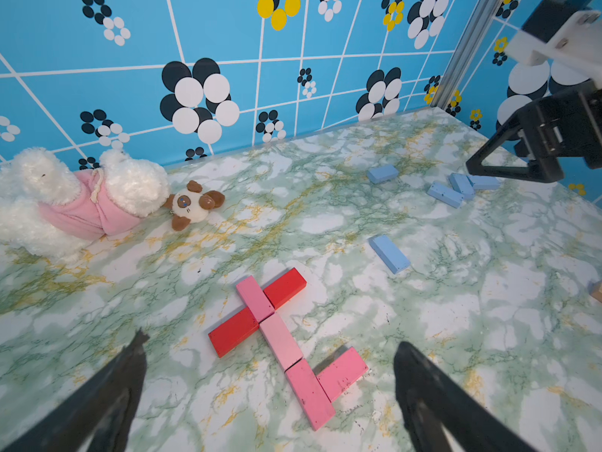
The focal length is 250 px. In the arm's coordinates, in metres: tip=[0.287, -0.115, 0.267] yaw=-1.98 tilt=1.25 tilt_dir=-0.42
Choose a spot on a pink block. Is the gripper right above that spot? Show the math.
Pink block: at (318, 406)
Spot straight below the gripper: (258, 437)
Error right in the image ≈ 0.066 m
Error up in the image ≈ 0.023 m
Image right, in the arm's axes = (cos(yaw), sin(yaw)) = (cos(-1.98), sin(-1.98)) = (-0.398, -0.917)
Image up, in the arm's axes = (-sin(yaw), cos(yaw)) = (0.917, -0.398)
Move = error right × image right + error up × image up = 0.066 × (-0.398, -0.917) + 0.023 × (0.917, -0.398) = (-0.005, -0.070) m
New position = tip + move = (0.287, -0.115) + (-0.005, -0.070) = (0.282, -0.185) m
Distance to move = √((-0.005)² + (-0.070)²) = 0.070 m
Lined up (within 0.02 m)? 0.070 ≥ 0.02, so no
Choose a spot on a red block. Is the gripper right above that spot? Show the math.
Red block: at (239, 327)
Spot straight below the gripper: (258, 437)
Error right in the image ≈ -0.027 m
Error up in the image ≈ 0.105 m
Image right, in the arm's axes = (cos(yaw), sin(yaw)) = (cos(-1.98), sin(-1.98)) = (-0.398, -0.917)
Image up, in the arm's axes = (-sin(yaw), cos(yaw)) = (0.917, -0.398)
Move = error right × image right + error up × image up = -0.027 × (-0.398, -0.917) + 0.105 × (0.917, -0.398) = (0.107, -0.017) m
New position = tip + move = (0.287, -0.115) + (0.107, -0.017) = (0.394, -0.132) m
Distance to move = √(0.107² + (-0.017)²) = 0.108 m
Lined up (within 0.02 m)? 0.108 ≥ 0.02, so no
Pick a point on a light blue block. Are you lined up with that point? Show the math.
Light blue block: at (391, 255)
Spot straight below the gripper: (258, 437)
Error right in the image ≈ 0.212 m
Error up in the image ≈ 0.212 m
Image right, in the arm's axes = (cos(yaw), sin(yaw)) = (cos(-1.98), sin(-1.98)) = (-0.398, -0.917)
Image up, in the arm's axes = (-sin(yaw), cos(yaw)) = (0.917, -0.398)
Move = error right × image right + error up × image up = 0.212 × (-0.398, -0.917) + 0.212 × (0.917, -0.398) = (0.110, -0.279) m
New position = tip + move = (0.287, -0.115) + (0.110, -0.279) = (0.397, -0.394) m
Distance to move = √(0.110² + (-0.279)²) = 0.300 m
Lined up (within 0.02 m)? 0.300 ≥ 0.02, so no
